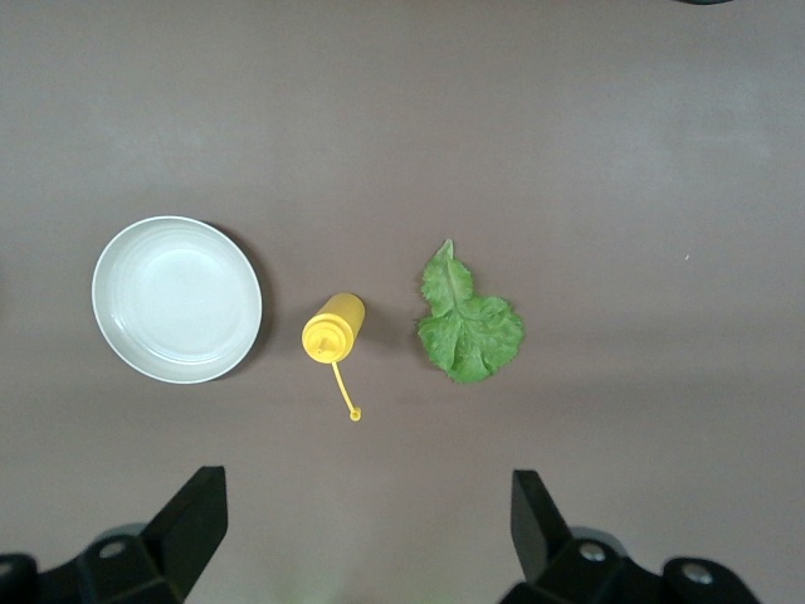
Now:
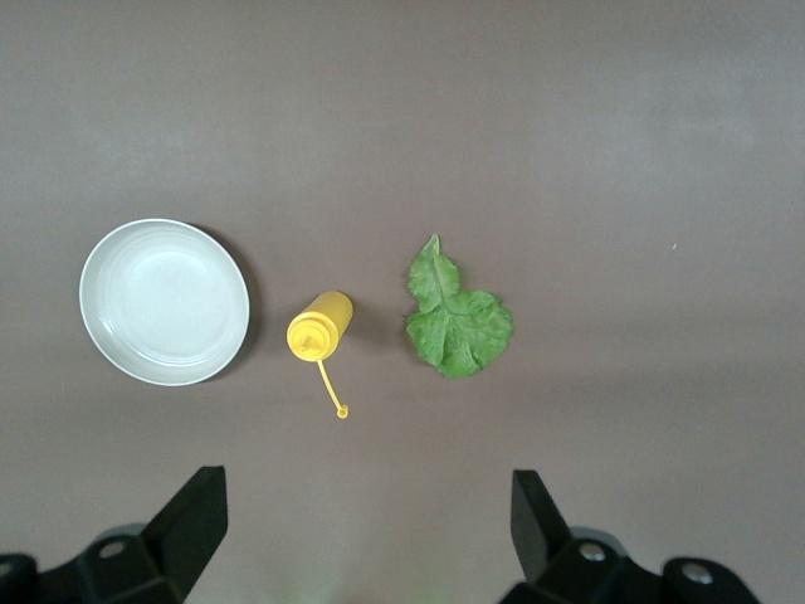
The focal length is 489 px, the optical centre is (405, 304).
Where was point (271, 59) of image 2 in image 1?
[290, 60]
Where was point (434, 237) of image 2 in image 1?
[448, 242]
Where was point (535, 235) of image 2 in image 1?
[548, 243]
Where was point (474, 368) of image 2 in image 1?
[484, 373]
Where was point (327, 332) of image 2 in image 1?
[343, 335]
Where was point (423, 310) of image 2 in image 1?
[435, 314]
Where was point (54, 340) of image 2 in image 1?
[64, 334]
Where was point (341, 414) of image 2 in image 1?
[354, 417]
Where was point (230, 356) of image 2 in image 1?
[241, 355]
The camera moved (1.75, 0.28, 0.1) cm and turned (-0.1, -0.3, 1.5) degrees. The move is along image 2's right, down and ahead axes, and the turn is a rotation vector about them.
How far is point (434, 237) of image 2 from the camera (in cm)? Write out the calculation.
In image 1: (448, 242)
Lens distortion: small
Without the rotation = (448, 242) rotated by (0.1, 0.3, -1.5) degrees = (449, 240)
Parallax in x = 449 - 434 = 15 px
Pixels from centre = 449 - 405 = 44 px
Depth = (focal length * move right - pixels from centre * move ahead) / parallax = (489 * 1.75 - 44 * 0.1) / 15 = (855.75 - 4.4) / 15 = 851.35 / 15 = 56.8 cm
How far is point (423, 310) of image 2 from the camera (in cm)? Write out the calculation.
In image 1: (435, 314)
Lens distortion: small
Without the rotation = (435, 314) rotated by (0.1, 0.3, -1.5) degrees = (438, 312)
Parallax in x = 438 - 423 = 15 px
Pixels from centre = 438 - 405 = 33 px
Depth = (focal length * move right - pixels from centre * move ahead) / parallax = (489 * 1.75 - 33 * 0.1) / 15 = (855.75 - 3.3) / 15 = 852.45 / 15 = 56.8 cm
